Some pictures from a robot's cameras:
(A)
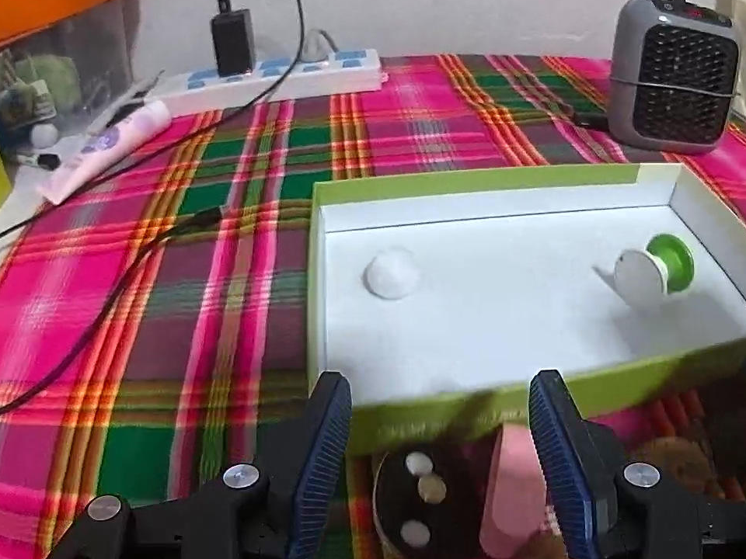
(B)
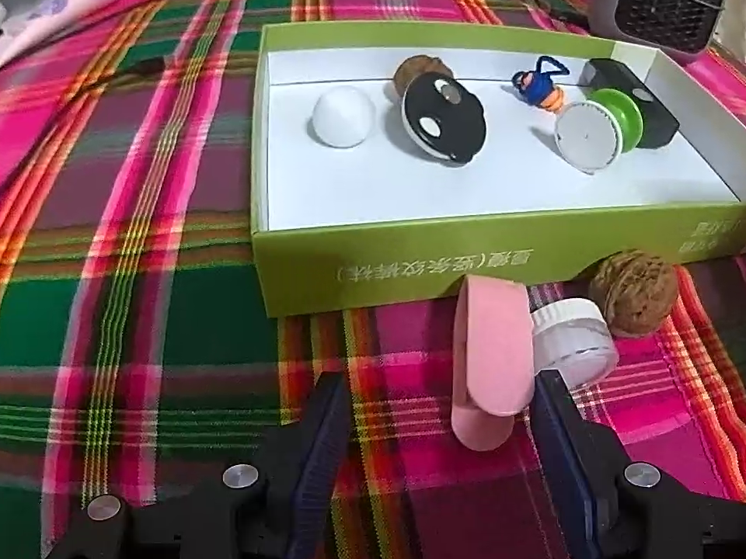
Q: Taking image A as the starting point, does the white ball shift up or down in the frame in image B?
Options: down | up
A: up
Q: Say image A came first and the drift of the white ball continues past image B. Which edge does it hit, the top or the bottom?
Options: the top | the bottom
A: the top
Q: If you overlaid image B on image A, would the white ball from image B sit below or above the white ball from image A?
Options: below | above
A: above
